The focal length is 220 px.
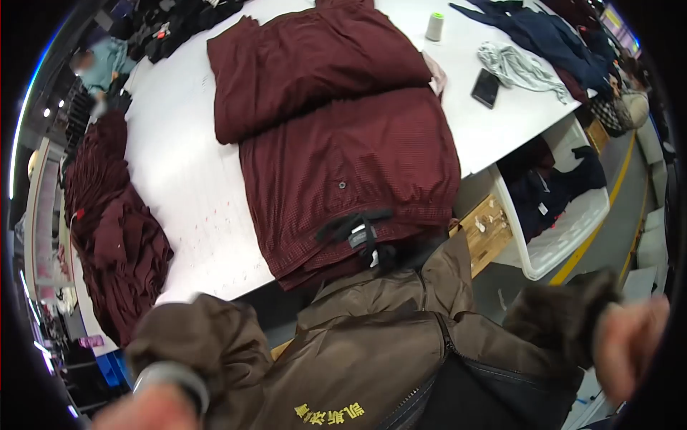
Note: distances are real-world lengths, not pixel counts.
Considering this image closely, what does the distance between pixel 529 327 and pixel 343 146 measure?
1.500 ft

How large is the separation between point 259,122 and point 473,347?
0.564 metres

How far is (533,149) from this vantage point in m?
0.863

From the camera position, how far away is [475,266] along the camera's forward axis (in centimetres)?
60.9

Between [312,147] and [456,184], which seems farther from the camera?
[312,147]

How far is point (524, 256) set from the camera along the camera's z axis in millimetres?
561

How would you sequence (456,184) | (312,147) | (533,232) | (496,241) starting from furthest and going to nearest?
1. (533,232)
2. (496,241)
3. (312,147)
4. (456,184)

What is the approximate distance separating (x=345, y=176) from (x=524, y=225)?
1119mm

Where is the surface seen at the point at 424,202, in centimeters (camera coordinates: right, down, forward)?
(14.4, -2.2, 38.9)

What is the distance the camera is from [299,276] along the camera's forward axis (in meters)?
0.403

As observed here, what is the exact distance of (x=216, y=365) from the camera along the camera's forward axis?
0.133 meters

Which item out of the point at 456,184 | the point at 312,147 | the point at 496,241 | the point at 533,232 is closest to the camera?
the point at 456,184

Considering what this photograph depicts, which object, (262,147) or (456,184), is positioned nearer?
(456,184)

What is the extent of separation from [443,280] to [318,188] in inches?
13.76

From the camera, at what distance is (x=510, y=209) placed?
0.597 m

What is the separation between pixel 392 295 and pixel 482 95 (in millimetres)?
578

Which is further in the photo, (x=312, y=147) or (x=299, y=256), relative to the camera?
(x=312, y=147)

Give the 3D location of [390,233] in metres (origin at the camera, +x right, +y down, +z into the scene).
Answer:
(0.083, 0.034, 0.403)

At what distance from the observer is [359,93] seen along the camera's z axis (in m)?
0.443

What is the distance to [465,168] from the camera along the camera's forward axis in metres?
0.442

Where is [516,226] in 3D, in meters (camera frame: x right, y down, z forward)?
(0.577, 0.040, 0.582)

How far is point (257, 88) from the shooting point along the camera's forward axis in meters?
0.419

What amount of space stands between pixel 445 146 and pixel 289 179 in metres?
0.327
